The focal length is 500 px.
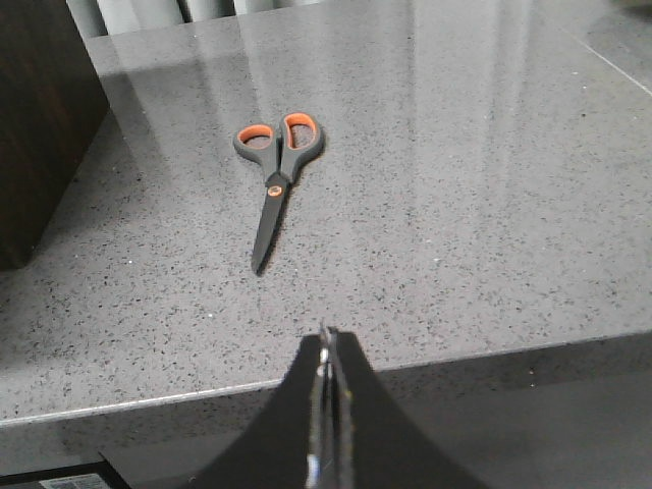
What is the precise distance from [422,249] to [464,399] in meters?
0.10

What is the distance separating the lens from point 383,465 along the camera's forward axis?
2.61 inches

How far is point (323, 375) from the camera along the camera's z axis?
9.2 centimetres

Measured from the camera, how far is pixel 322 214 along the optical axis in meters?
0.36

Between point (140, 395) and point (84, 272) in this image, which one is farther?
point (84, 272)

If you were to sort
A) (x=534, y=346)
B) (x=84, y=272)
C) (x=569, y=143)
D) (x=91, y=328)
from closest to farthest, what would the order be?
(x=534, y=346), (x=91, y=328), (x=84, y=272), (x=569, y=143)

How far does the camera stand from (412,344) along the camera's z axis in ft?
0.89

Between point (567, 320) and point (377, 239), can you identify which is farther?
point (377, 239)

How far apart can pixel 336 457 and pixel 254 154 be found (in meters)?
0.36

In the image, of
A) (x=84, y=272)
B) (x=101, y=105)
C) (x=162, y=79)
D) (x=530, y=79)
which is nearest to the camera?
(x=84, y=272)

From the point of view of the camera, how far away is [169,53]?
66.4 cm

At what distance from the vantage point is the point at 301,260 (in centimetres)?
33.1

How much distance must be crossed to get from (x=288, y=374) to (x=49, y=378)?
24.8 cm

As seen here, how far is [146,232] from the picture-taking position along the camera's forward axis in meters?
0.37

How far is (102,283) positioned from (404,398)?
210 mm

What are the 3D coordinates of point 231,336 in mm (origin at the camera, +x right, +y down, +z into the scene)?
(-57, 59, 289)

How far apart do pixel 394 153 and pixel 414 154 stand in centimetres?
1.6

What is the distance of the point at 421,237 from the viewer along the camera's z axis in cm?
33.3

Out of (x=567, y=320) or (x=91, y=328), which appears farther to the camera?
(x=91, y=328)

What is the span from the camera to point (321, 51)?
61.0cm

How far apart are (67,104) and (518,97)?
16.13 inches

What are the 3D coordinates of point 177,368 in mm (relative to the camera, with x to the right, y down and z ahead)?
(-84, 74, 276)

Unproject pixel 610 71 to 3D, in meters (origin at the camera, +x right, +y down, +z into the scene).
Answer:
(0.268, -0.155, 0.480)
